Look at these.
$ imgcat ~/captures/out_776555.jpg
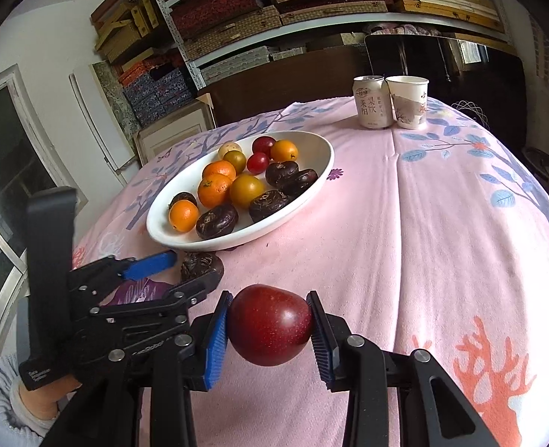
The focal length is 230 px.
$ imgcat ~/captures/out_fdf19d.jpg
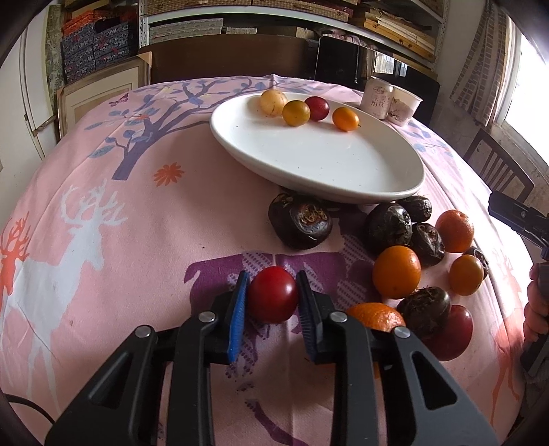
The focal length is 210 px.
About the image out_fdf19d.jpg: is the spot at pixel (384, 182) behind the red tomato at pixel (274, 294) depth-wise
Yes
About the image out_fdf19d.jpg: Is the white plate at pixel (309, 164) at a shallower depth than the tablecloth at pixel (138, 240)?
No
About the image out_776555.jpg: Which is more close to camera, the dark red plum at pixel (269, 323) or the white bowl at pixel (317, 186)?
In the depth comparison of the dark red plum at pixel (269, 323) and the white bowl at pixel (317, 186), the closer one is the dark red plum.
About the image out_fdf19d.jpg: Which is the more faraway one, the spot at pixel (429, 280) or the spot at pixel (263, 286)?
Of the two, the spot at pixel (429, 280) and the spot at pixel (263, 286), the farther is the spot at pixel (429, 280).
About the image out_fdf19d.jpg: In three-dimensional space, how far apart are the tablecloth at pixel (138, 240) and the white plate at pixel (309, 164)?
The tablecloth at pixel (138, 240) and the white plate at pixel (309, 164) are 171 millimeters apart.
